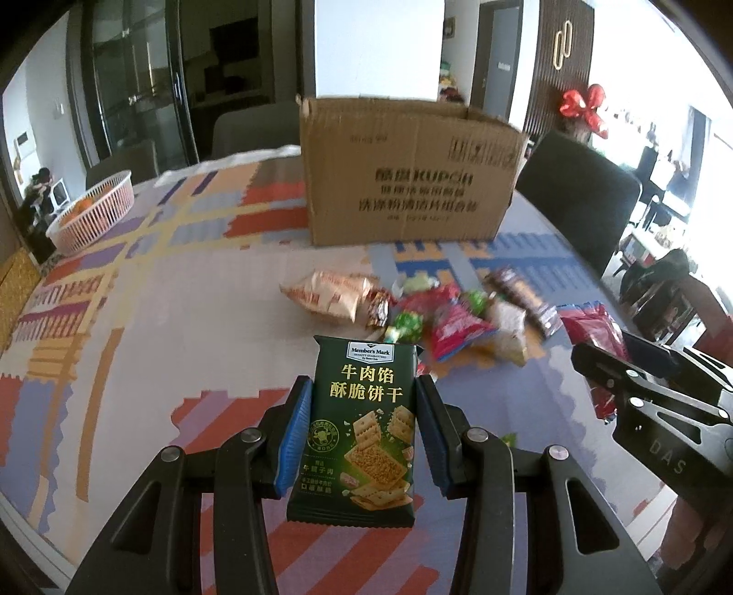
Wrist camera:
Question: Taking depth into account, what's the distance between point column 351, row 106 and the green cracker packet near column 362, row 430? Use mm. Answer in a sentence.
Answer: A string stretched from point column 351, row 106 to the green cracker packet near column 362, row 430 would measure 366 millimeters.

Question: So how far away from us is point column 505, row 167 in this picture? Use mm. Answer in a sentence.
Answer: The range from the camera to point column 505, row 167 is 240 millimeters.

Question: Tell me the distance from the viewpoint to point column 243, row 250. Use mm. Answer in a sentence.
Answer: From where the picture was taken, point column 243, row 250 is about 307 millimeters away.

